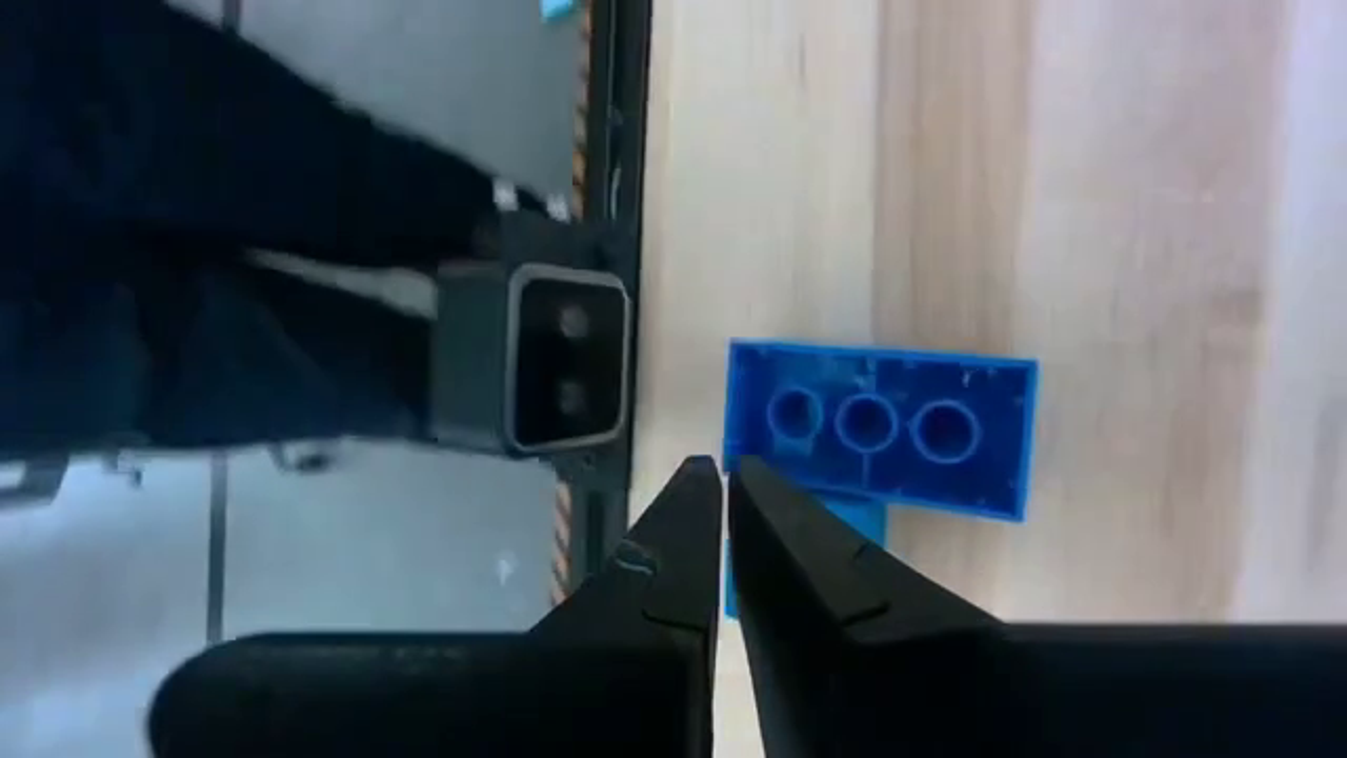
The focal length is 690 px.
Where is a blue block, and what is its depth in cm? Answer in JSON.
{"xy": [880, 424], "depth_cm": 15.9}
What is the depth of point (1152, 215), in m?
0.152
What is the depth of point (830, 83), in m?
0.186
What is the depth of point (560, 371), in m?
0.178
